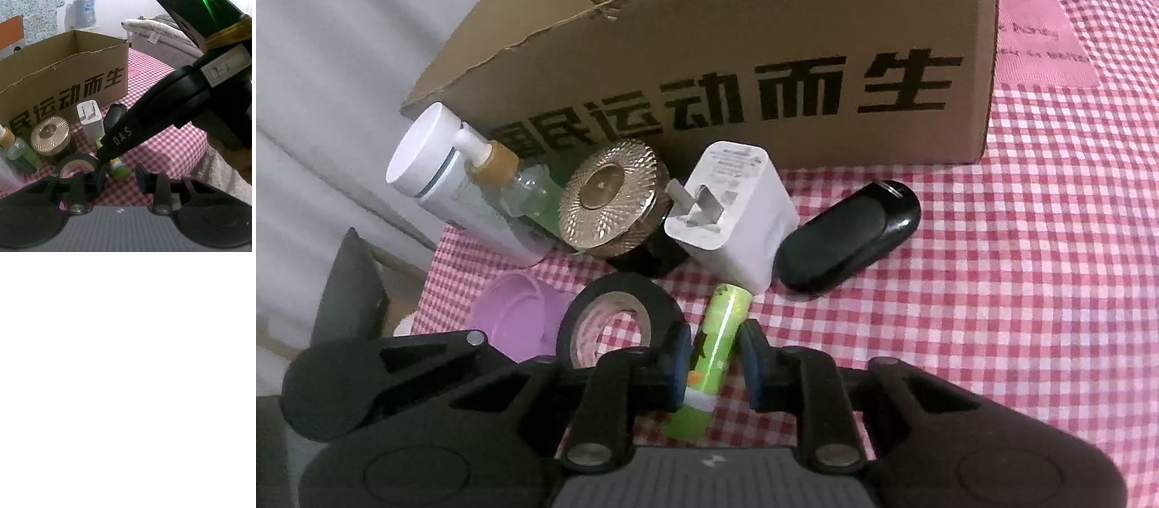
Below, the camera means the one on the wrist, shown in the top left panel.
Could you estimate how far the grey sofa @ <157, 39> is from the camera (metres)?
0.628 metres
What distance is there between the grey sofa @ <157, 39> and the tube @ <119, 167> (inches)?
27.3 inches
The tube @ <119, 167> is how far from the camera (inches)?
6.8 inches
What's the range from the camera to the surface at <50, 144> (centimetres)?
16.2 centimetres
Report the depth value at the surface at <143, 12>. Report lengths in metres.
1.973 metres
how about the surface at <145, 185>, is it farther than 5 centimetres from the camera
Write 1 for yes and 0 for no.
1
